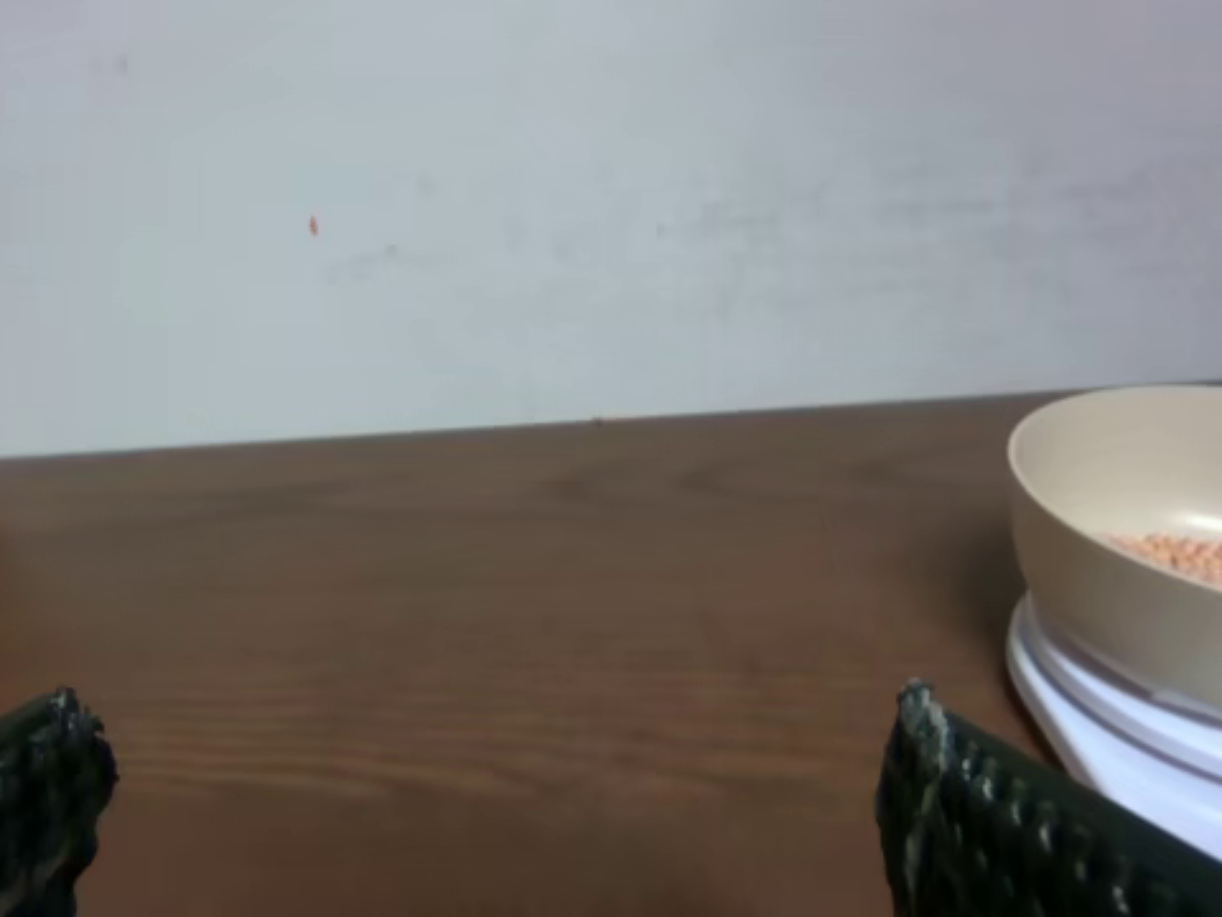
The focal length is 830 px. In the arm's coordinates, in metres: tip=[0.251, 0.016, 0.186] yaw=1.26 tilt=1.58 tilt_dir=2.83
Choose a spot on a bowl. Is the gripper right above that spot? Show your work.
Bowl: at (1169, 584)
Going straight down, the gripper lands: below the image
Gap right in the image: about 0.196 m
Gap up in the image: about 0.140 m
Image right, in the arm's axes = (cos(yaw), sin(yaw)) = (cos(1.26), sin(1.26)) = (0.306, 0.952)
Image up, in the arm's axes = (-sin(yaw), cos(yaw)) = (-0.952, 0.306)
Move = gap right * image right + gap up * image up = 0.196 * (0.306, 0.952) + 0.140 * (-0.952, 0.306) = (-0.073, 0.229) m
Goal = tip + move = (0.251, 0.016) + (-0.073, 0.229) = (0.178, 0.245) m
Length of the move = sqrt((-0.073)^2 + 0.229^2) = 0.240 m
Lined up (within 0.02 m)? 0.240 >= 0.02, so no
